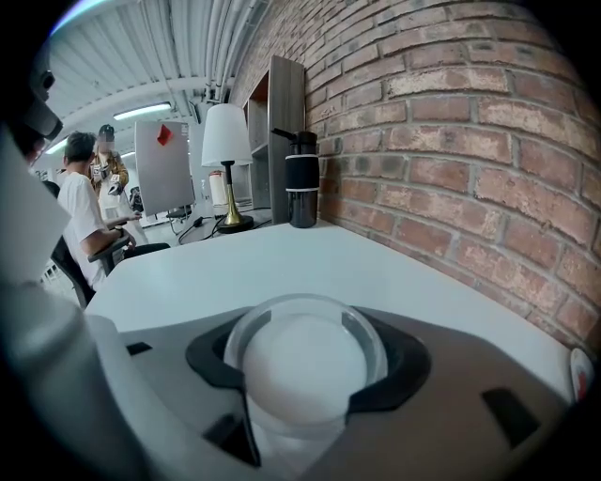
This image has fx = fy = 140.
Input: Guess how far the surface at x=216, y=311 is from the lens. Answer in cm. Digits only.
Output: 14.5
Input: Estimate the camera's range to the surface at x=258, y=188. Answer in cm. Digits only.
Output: 65.3
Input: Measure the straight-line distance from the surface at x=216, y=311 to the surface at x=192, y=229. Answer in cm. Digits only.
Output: 44.6
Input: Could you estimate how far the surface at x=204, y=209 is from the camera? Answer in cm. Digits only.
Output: 73.2
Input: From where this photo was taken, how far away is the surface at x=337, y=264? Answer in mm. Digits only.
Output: 238
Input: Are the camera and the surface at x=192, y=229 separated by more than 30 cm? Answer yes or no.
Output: yes
